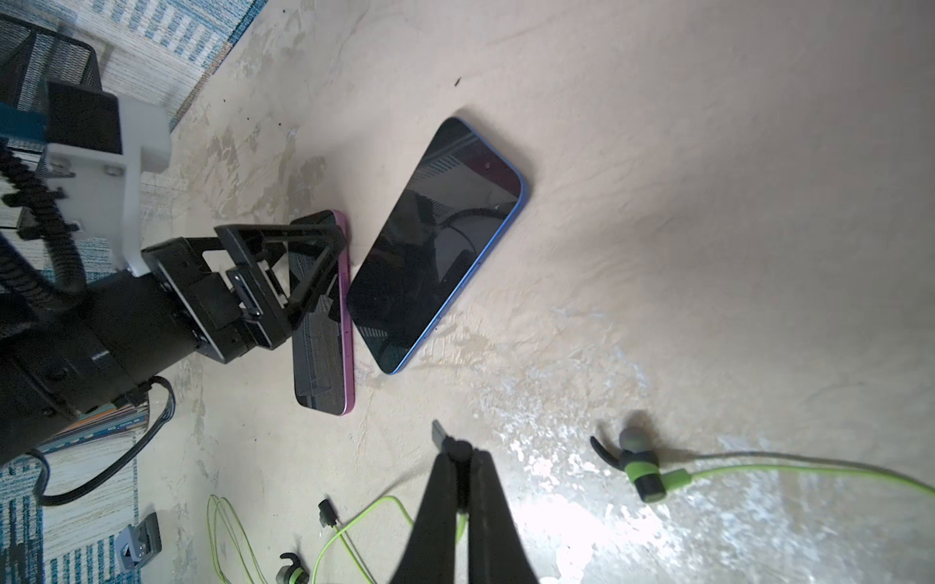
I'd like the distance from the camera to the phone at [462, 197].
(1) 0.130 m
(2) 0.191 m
2
